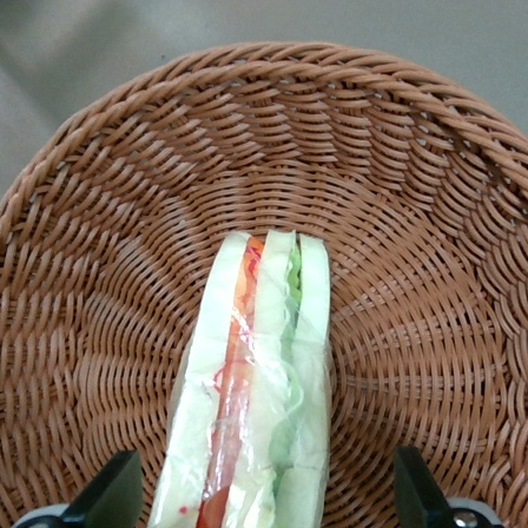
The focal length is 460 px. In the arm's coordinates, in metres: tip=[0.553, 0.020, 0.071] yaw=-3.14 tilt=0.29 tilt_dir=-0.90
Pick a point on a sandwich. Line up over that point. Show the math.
Sandwich: at (252, 400)
Going straight down, the gripper lands at: (264, 436)
Gap right in the image ~ 0.001 m
Gap up in the image ~ 0.016 m
Image right, in the arm's axes = (cos(yaw), sin(yaw)) = (cos(-3.14), sin(-3.14)) = (-1.000, -0.002)
Image up, in the arm's axes = (-sin(yaw), cos(yaw)) = (0.002, -1.000)
Move = gap right * image right + gap up * image up = 0.001 * (-1.000, -0.002) + 0.016 * (0.002, -1.000) = (-0.001, -0.016) m
New position = tip + move = (0.553, 0.020) + (-0.001, -0.016) = (0.552, 0.004) m
Distance to move = sqrt((-0.001)**2 + (-0.016)**2) = 0.016 m
Lined up before the move (within 0.02 m)? 0.016 < 0.02, so yes
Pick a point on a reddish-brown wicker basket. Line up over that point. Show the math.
Reddish-brown wicker basket: at (482, 271)
Going straight down, the gripper lands at: (264, 436)
Gap right in the image ~ 0.089 m
Gap up in the image ~ 0.063 m
Image right, in the arm's axes = (cos(yaw), sin(yaw)) = (cos(-3.14), sin(-3.14)) = (-1.000, -0.002)
Image up, in the arm's axes = (-sin(yaw), cos(yaw)) = (0.002, -1.000)
Move = gap right * image right + gap up * image up = 0.089 * (-1.000, -0.002) + 0.063 * (0.002, -1.000) = (-0.089, -0.063) m
New position = tip + move = (0.553, 0.020) + (-0.089, -0.063) = (0.464, -0.043) m
Distance to move = sqrt((-0.089)**2 + (-0.063)**2) = 0.109 m
Lined up before the move (within 0.02 m)? 0.109 >= 0.02, so no
